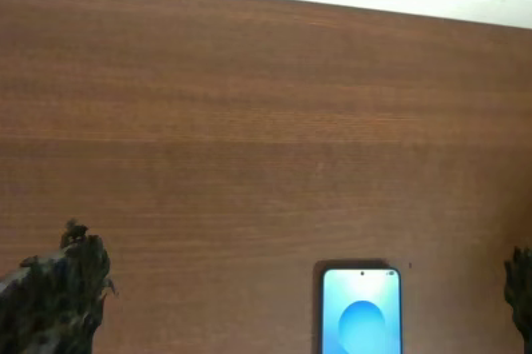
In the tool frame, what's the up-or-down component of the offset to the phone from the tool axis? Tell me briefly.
Looks like 23.8 centimetres down.
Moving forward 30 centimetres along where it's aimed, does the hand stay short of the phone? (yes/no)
No
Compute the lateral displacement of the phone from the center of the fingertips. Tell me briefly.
My estimate is 4.0 centimetres right.
